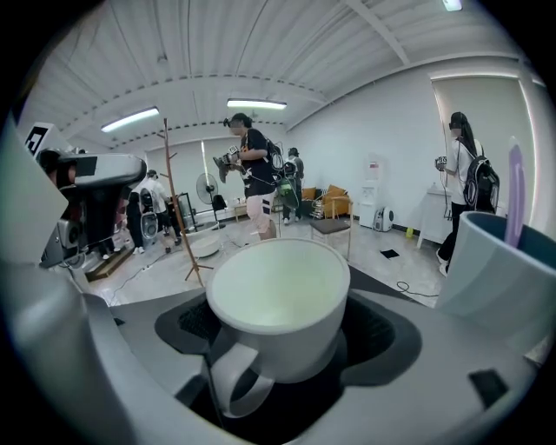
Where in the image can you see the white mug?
(278, 300)

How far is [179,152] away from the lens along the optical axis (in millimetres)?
3257

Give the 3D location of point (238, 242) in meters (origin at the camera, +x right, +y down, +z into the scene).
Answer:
(-0.842, 0.374, 2.569)

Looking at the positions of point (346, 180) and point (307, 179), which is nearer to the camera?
point (346, 180)

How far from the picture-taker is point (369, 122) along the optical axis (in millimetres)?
1957

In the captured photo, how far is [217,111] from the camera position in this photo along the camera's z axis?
106.06 inches

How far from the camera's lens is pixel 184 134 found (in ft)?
9.906

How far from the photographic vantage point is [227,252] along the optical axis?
2170 mm

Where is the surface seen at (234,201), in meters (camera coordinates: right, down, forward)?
(-1.588, -0.772, 4.354)

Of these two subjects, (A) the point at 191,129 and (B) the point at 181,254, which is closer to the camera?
(B) the point at 181,254

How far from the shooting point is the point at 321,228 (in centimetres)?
142.1

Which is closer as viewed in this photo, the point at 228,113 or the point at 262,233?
the point at 262,233

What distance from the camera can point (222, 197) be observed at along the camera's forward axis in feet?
14.001

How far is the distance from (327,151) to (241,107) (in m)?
2.625

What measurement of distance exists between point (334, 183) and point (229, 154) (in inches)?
117.63

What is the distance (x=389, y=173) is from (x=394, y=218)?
0.883 meters

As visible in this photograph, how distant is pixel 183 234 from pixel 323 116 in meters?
4.096

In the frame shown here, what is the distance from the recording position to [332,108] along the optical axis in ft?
8.367
